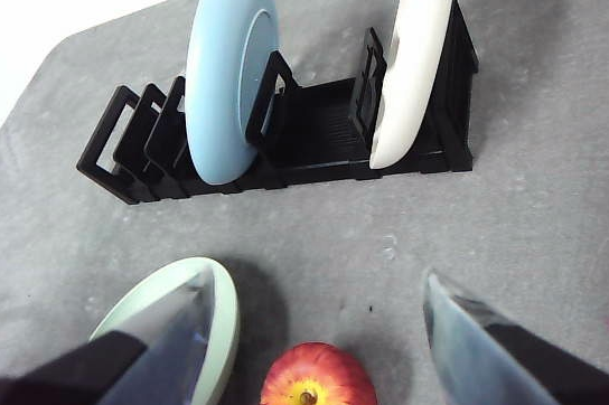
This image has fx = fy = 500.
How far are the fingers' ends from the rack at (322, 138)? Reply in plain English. 14.5 in away.
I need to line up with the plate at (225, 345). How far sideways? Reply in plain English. Should be 3.0 in left.
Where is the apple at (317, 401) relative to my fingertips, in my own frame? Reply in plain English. The move is 0.1 in left, 6.3 in down and 4.9 in forward.
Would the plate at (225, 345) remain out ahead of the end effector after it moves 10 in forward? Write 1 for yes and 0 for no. 0
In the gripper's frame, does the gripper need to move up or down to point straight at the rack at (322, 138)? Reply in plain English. To aim directly at the rack at (322, 138), the end effector must shift, in its own frame, down.
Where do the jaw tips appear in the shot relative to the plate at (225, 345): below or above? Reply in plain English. In the shot, the jaw tips are above the plate at (225, 345).
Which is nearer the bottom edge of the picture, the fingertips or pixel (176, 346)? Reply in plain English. Pixel (176, 346) is nearer the bottom of the picture than the fingertips.
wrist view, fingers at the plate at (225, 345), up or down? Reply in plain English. Direction: down.
